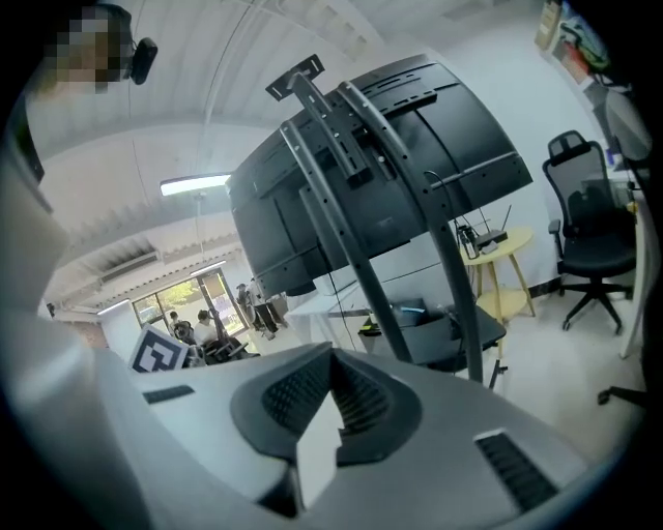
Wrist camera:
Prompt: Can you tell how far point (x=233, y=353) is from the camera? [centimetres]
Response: 131.6

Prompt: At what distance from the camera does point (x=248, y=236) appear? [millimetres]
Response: 683

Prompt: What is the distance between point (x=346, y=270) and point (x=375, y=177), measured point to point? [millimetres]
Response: 1025

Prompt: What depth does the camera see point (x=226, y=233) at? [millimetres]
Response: 3854

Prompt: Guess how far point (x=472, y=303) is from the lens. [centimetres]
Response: 30.4

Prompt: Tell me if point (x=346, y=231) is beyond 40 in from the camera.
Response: No.

